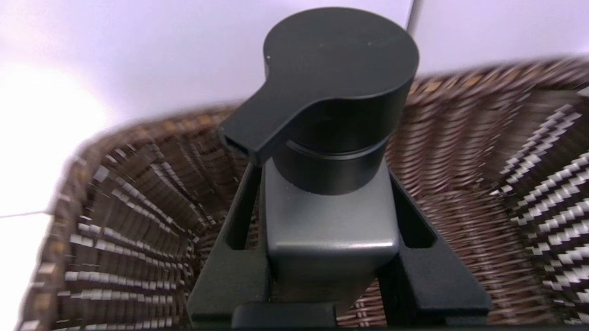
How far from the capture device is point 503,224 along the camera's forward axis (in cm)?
21.5

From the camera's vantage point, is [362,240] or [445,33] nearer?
[362,240]

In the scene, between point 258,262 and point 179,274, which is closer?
point 258,262

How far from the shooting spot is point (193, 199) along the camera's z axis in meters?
0.217

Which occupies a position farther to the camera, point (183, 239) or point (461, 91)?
point (183, 239)

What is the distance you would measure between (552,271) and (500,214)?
46mm

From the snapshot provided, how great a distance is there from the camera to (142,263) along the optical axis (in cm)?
18.3

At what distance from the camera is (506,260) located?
20.6cm

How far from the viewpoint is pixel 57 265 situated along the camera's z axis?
0.134 meters

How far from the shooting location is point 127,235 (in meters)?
0.176

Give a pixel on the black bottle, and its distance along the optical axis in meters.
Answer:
(331, 216), 0.081 meters

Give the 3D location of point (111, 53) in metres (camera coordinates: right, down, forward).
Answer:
(-0.091, -0.055, 0.147)

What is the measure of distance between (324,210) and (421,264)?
29mm

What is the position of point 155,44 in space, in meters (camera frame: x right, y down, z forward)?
(-0.068, -0.059, 0.145)

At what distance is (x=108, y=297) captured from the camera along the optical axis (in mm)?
153

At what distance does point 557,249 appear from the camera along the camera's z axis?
0.600 feet

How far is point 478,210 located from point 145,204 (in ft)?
0.785

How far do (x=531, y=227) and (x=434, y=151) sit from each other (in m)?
0.082
